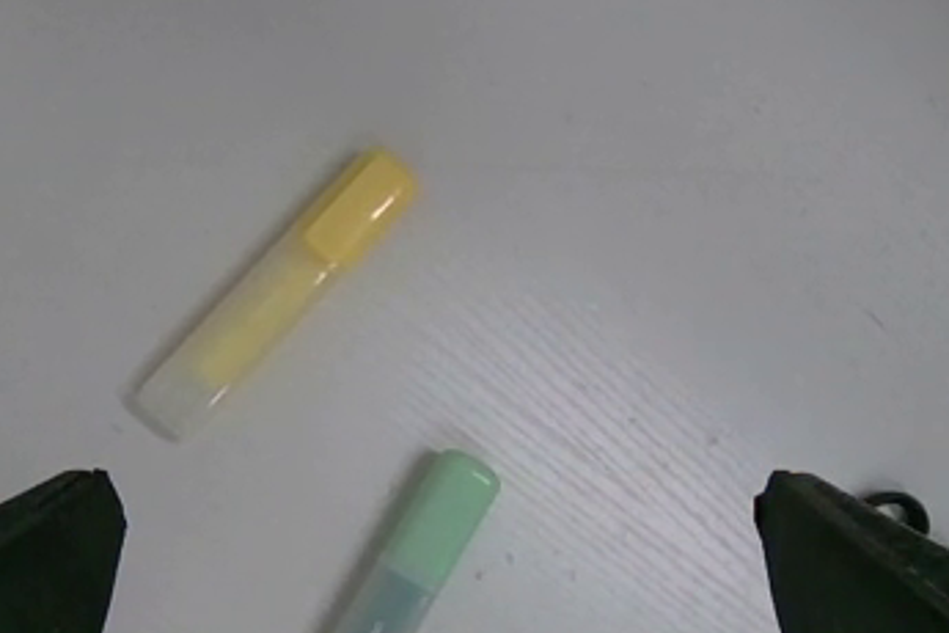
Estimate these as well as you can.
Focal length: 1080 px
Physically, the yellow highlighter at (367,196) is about one hundred eighteen millimetres in length.
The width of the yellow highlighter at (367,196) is twenty-three millimetres.
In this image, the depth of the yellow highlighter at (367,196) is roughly three hundred sixty-one millimetres.
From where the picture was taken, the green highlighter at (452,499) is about three hundred fifty-eight millimetres away.
